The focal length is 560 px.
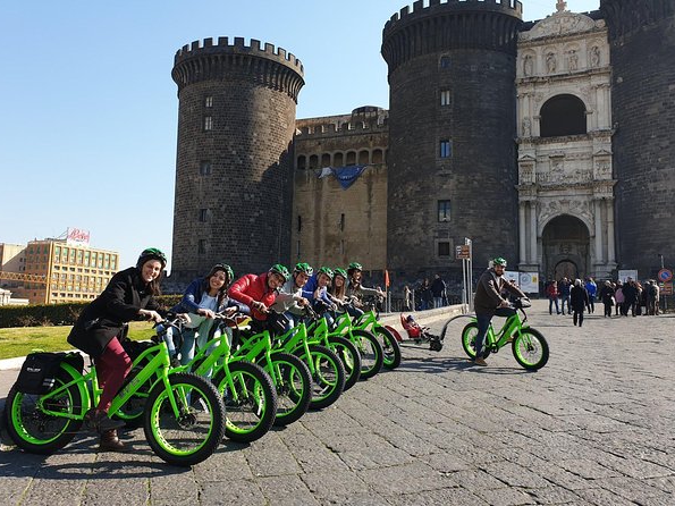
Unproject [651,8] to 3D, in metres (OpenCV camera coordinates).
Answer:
(16.18, -12.59, 29.20)

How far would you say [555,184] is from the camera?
1255 inches

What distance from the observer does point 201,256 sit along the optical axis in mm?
34120

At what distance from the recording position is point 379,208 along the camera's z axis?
3707 centimetres

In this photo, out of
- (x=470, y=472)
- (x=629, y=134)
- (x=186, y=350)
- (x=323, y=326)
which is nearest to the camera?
(x=470, y=472)

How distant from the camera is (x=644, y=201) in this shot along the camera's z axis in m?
28.7

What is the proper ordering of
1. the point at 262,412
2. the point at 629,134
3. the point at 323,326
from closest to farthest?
the point at 262,412
the point at 323,326
the point at 629,134

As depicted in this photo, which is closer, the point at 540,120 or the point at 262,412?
the point at 262,412

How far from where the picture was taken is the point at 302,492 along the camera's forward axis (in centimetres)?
336

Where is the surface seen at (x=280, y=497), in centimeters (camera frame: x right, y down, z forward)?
(-33, 143, 330)

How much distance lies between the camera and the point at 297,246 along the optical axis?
126 ft

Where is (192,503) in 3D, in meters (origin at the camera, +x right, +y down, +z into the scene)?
(-0.83, 1.44, 3.22)

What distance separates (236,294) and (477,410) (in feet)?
8.65

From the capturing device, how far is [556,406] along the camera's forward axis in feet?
18.3

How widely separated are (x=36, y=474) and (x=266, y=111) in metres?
33.5

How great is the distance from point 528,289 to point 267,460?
27.7 m

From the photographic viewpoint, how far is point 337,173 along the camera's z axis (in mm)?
37721

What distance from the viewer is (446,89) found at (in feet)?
107

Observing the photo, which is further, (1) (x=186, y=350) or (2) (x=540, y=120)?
(2) (x=540, y=120)

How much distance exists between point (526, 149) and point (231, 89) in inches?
711

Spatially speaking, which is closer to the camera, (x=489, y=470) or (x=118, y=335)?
(x=489, y=470)

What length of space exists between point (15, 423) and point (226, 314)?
5.91ft

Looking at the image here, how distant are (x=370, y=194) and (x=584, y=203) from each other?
1303cm
